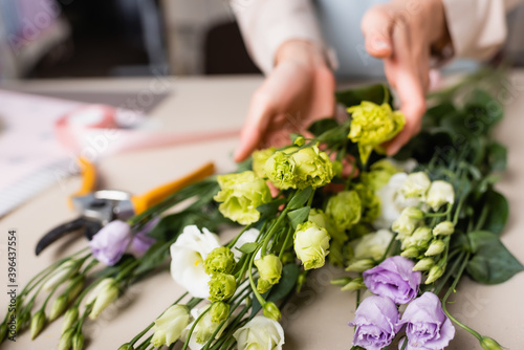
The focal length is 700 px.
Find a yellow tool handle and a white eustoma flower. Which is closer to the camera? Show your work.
Yellow tool handle: at (170, 189), depth ~ 67.2 cm
White eustoma flower: at (193, 260), depth ~ 54.8 cm
Depths: 54.8 < 67.2
Answer: white eustoma flower
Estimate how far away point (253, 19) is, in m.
0.843
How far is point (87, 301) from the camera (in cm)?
57.5
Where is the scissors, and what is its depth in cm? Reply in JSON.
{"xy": [111, 203], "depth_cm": 66.5}
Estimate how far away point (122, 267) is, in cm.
59.6
